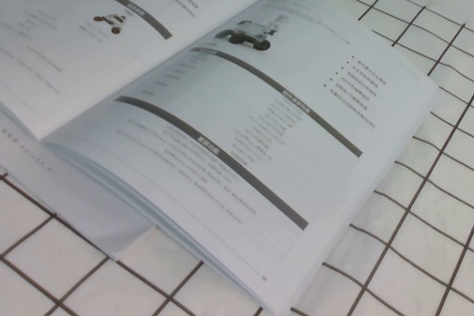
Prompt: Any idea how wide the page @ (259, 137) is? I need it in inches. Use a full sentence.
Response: The breadth of the page @ (259, 137) is about 7.8 in.

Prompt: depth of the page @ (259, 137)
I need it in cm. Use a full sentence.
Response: The camera sees the page @ (259, 137) at a depth of 42.2 cm.

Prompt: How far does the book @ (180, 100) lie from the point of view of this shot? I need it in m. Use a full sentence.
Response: From the viewpoint of this photo, the book @ (180, 100) is 0.428 m away.

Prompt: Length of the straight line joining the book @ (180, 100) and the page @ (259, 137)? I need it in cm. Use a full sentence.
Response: In the real scene, the book @ (180, 100) and the page @ (259, 137) are separated by 6.6 cm, point to point.

